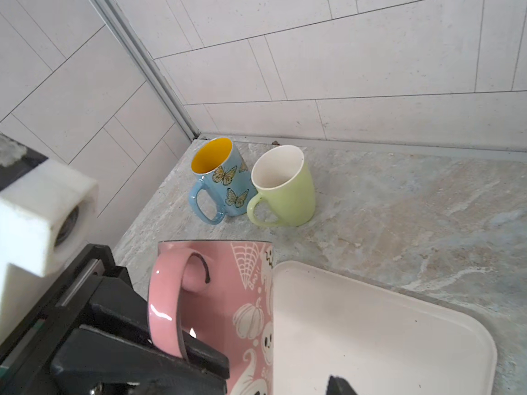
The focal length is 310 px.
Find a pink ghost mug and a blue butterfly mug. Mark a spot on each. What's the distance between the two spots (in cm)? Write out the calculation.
Pink ghost mug: at (221, 310), depth ≈ 16.8 cm
Blue butterfly mug: at (221, 170), depth ≈ 50.5 cm
Gap across the image ≈ 12.5 cm
Depth gap = 50.5 − 16.8 = 33.7 cm
Total distance = √(gap across the image² + depth gap²) = √(12.5² + 33.7²) = 35.9 cm
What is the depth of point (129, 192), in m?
0.786
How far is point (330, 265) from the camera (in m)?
0.441
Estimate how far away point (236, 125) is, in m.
0.757
